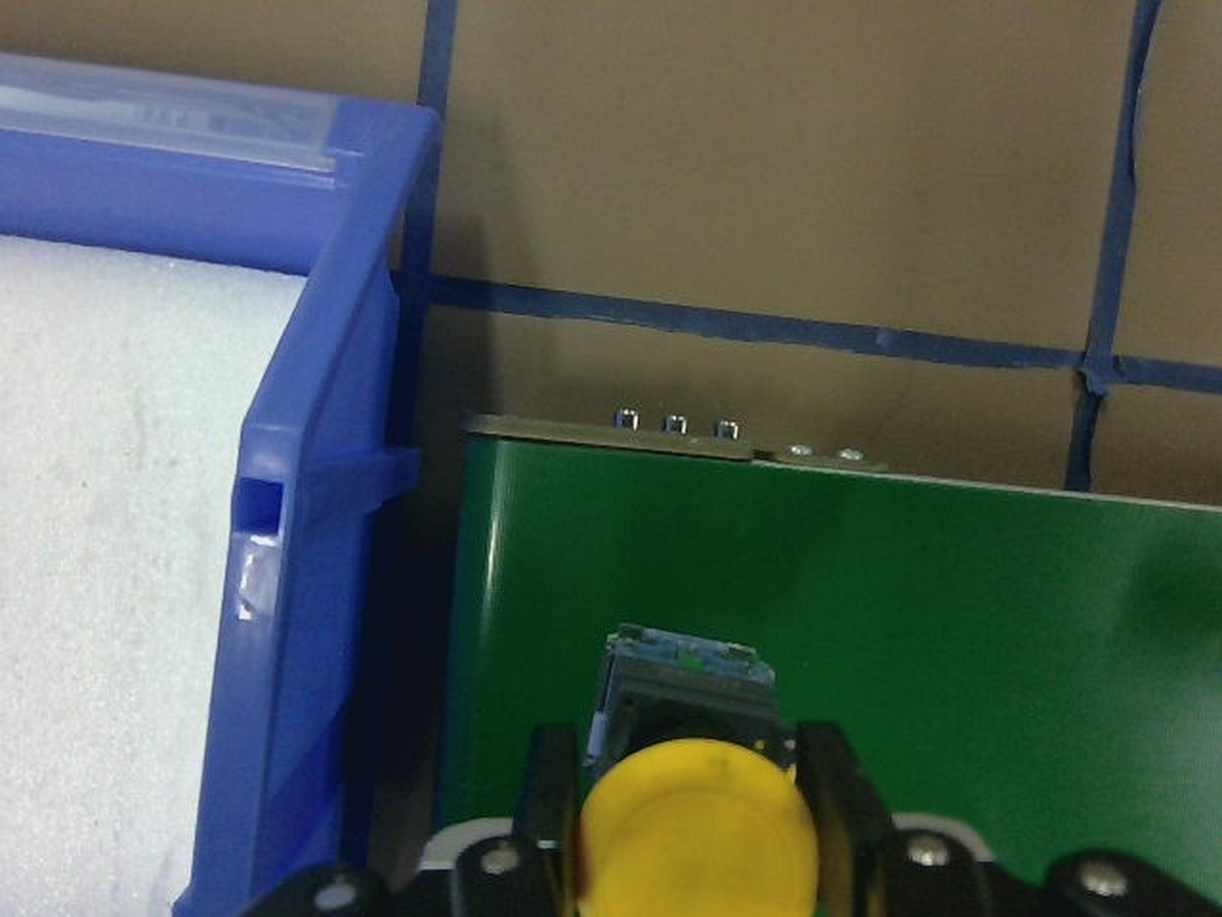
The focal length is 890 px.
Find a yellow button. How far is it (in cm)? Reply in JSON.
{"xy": [697, 826], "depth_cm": 13.3}
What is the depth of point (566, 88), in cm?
30.6
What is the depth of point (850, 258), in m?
0.313
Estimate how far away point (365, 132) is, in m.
0.247
